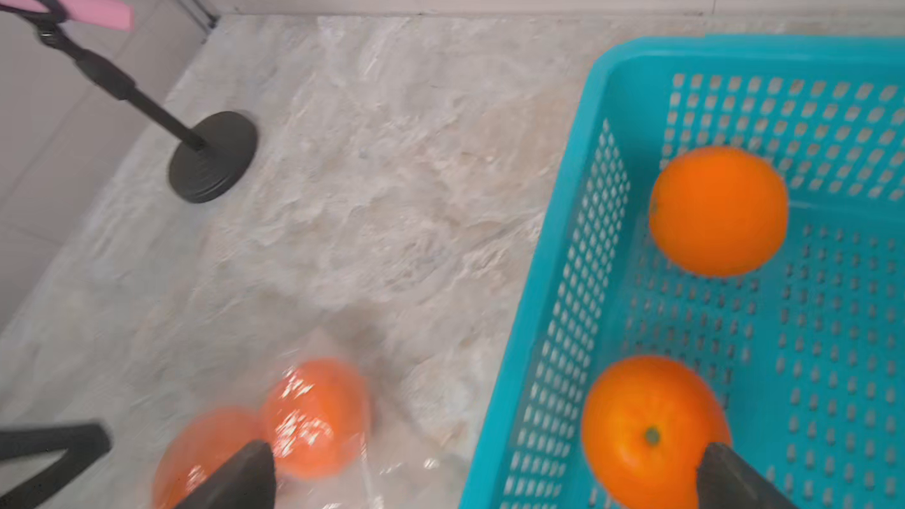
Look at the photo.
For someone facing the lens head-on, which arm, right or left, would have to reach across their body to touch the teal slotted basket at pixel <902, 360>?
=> right
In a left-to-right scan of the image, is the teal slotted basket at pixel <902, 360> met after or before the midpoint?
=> after
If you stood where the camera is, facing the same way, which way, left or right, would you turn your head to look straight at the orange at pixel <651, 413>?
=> right
